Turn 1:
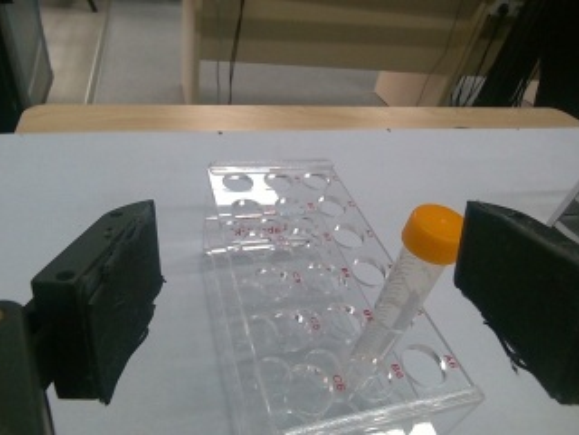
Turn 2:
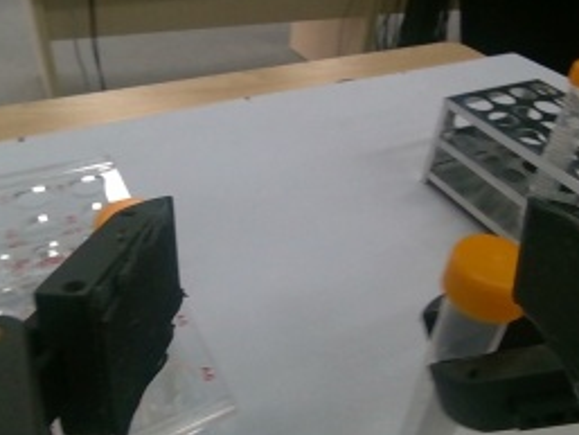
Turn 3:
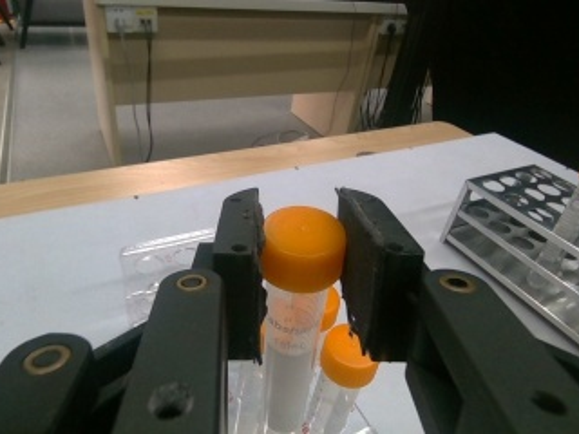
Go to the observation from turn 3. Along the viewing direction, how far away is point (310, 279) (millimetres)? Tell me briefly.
Approximately 93 millimeters.
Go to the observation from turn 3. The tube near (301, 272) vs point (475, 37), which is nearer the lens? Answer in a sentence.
The tube near (301, 272) is closer to the camera.
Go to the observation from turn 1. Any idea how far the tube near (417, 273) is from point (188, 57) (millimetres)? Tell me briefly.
Roughly 1735 millimeters in a straight line.
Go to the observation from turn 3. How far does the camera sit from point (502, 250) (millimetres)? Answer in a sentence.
Its depth is about 377 millimeters.
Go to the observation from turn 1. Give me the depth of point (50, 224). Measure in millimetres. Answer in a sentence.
Its depth is about 266 millimeters.
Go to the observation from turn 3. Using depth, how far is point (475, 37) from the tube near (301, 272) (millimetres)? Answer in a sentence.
It comes to 1531 millimeters.
